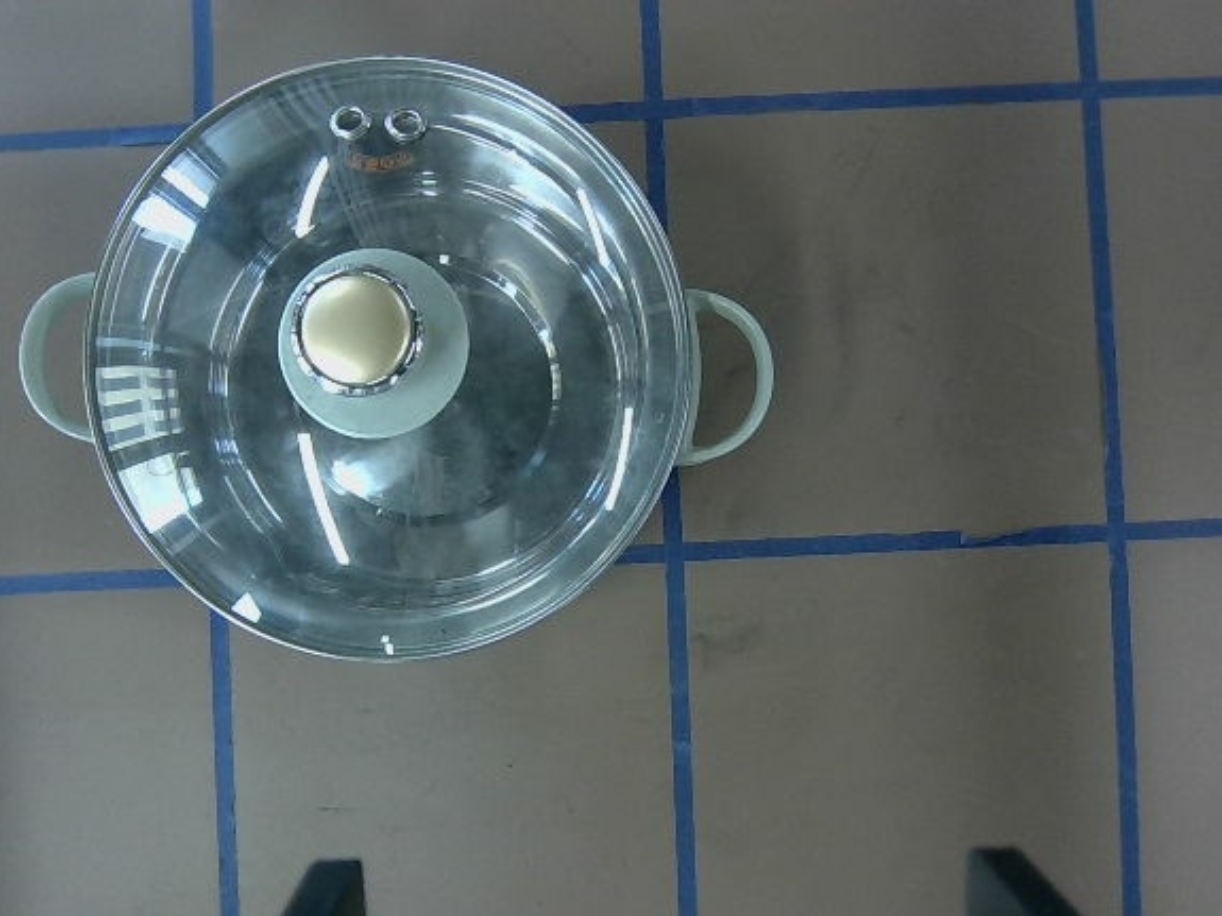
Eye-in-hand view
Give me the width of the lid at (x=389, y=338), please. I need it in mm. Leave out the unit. 241
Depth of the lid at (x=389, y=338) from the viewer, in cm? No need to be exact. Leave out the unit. 33
